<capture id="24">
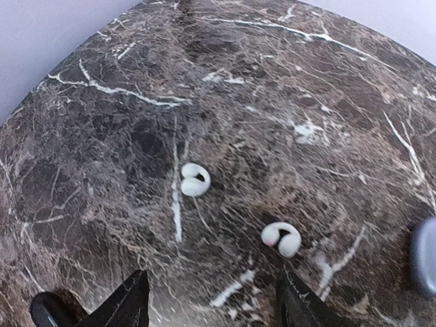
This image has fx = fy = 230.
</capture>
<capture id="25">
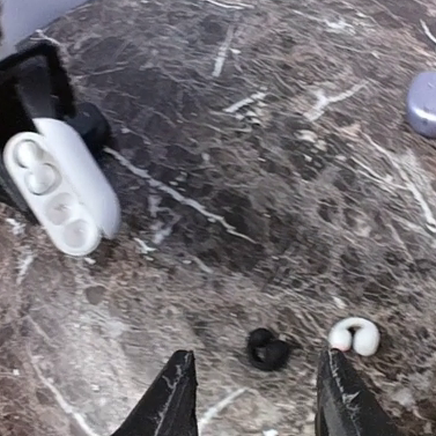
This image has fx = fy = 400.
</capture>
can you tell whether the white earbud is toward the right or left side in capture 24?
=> right
